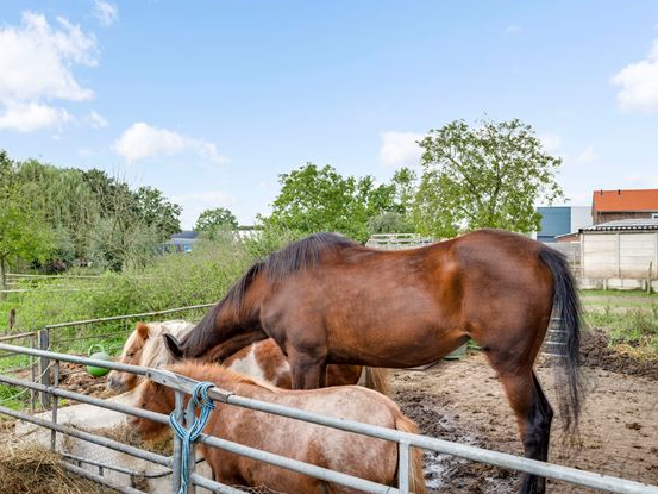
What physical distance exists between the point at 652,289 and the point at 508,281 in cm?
1797

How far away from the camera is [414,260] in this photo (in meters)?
3.52

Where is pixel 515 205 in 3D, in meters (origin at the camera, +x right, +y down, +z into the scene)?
(6.56, -1.46, 17.44)

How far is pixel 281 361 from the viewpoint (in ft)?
14.9

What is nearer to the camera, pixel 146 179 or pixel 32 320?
pixel 32 320

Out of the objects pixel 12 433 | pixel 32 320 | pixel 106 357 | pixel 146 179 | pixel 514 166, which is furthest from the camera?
pixel 514 166

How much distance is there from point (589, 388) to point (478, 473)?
3.18 metres

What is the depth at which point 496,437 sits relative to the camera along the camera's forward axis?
4690 millimetres

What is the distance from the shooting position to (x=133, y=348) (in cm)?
446

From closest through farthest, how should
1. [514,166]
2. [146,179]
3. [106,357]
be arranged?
1. [106,357]
2. [146,179]
3. [514,166]

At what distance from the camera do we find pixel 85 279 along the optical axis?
10960 mm

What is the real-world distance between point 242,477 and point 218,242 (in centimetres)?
954

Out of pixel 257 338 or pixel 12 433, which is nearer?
pixel 12 433

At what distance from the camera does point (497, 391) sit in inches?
249

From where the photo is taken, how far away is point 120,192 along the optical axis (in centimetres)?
1520

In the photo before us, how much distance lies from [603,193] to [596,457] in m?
43.7

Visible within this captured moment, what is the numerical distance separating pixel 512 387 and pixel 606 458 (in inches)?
67.7

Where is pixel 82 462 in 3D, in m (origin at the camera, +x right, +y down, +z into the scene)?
(-1.53, 1.34, 3.06)

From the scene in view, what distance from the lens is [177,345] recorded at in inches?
158

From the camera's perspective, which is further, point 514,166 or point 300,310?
point 514,166

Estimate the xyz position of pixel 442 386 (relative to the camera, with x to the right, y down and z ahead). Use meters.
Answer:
(1.52, 1.87, 6.64)

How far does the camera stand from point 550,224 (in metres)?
51.9

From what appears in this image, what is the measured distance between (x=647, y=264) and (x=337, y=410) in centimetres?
2059
